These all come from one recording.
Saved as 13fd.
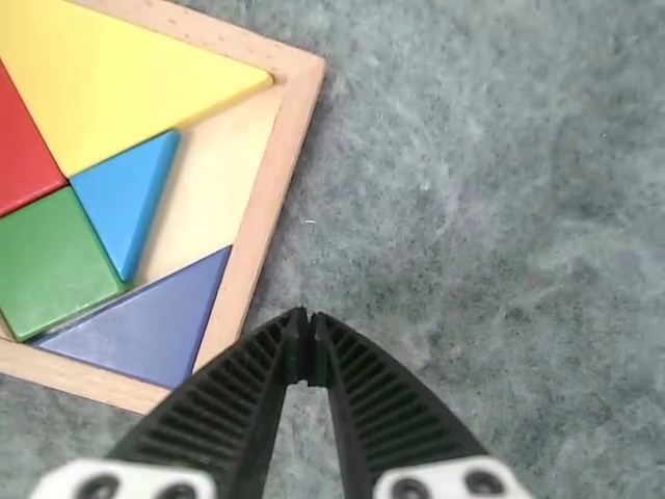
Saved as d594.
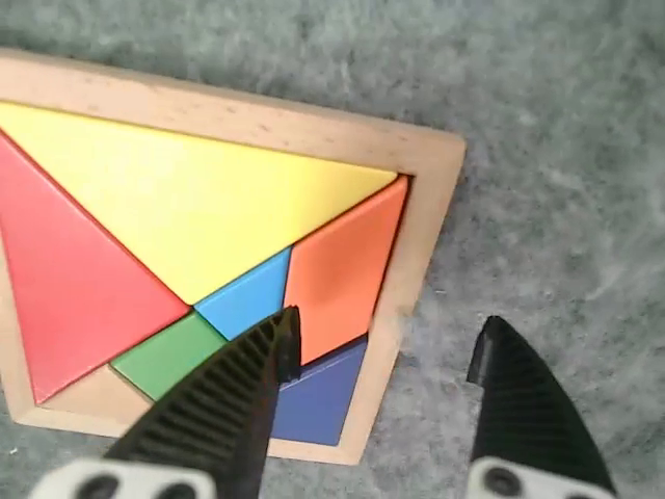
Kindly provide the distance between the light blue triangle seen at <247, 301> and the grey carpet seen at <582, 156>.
101 mm

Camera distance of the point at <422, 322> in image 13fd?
160 mm

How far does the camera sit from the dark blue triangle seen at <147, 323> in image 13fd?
147 mm

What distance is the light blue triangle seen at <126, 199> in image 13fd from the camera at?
145 mm

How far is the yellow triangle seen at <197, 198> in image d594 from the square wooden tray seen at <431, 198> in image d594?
61 mm

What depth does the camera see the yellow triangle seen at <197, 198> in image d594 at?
123 mm

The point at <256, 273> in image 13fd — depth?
148 mm

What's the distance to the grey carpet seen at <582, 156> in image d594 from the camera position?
124 mm

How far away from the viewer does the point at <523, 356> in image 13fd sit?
163 mm

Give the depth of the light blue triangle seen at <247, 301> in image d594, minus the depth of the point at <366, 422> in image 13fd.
49 mm

